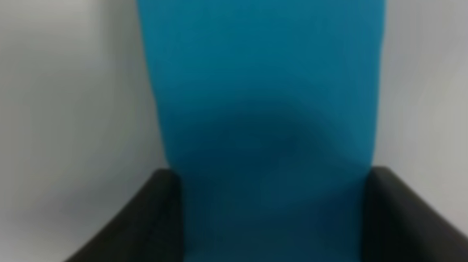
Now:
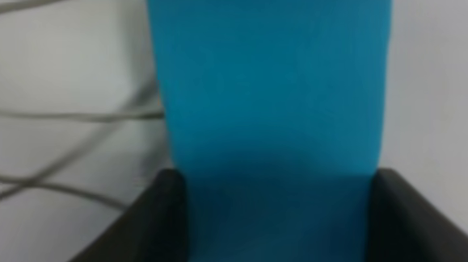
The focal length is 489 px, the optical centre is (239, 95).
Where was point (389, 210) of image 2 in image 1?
on the gripper
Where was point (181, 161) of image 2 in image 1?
moved
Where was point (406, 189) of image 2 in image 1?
on the gripper
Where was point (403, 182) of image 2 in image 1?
on the gripper
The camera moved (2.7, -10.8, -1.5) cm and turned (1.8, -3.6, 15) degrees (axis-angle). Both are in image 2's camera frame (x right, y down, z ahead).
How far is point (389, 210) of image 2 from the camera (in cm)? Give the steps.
Same point in image 1: it moves with the camera, so can't triangulate
Depth ≈ 10.2 cm
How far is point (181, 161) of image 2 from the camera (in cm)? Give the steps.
Same point in image 1: it moved, so can't triangulate
Depth ≈ 11.3 cm
